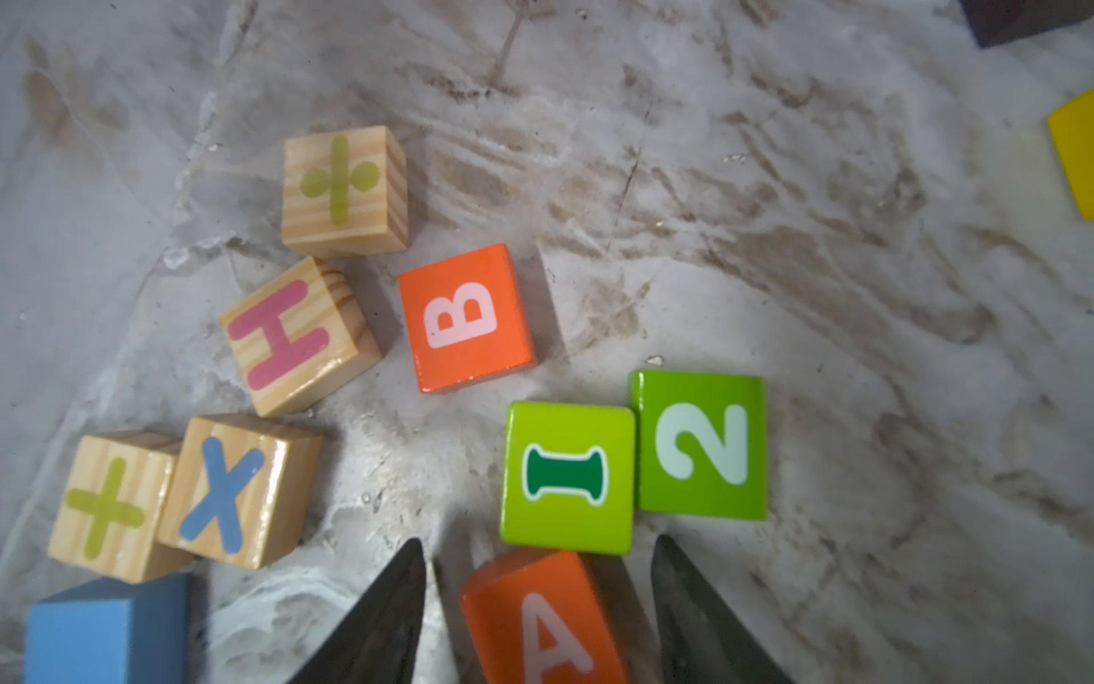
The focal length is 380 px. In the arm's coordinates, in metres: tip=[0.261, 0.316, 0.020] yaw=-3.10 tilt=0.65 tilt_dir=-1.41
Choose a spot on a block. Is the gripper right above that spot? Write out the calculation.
Block: at (545, 622)
Where the gripper would land: (541, 558)
Offset right in the picture ≈ 0.002 m
Offset up in the picture ≈ -0.010 m
Picture right, in the arm's axes = (cos(yaw), sin(yaw)) = (cos(-3.10), sin(-3.10)) = (-0.999, -0.042)
Picture up, in the arm's axes = (-sin(yaw), cos(yaw)) = (0.042, -0.999)
Move = offset right * picture right + offset up * picture up = 0.002 * (-0.999, -0.042) + (-0.010) * (0.042, -0.999) = (-0.002, 0.010) m
New position = tip + move = (0.261, 0.316) + (-0.002, 0.010) = (0.259, 0.326) m
Distance to move = sqrt((-0.002)^2 + 0.010^2) = 0.010 m
Lined up (within 0.02 m)? 0.010 < 0.02, so yes
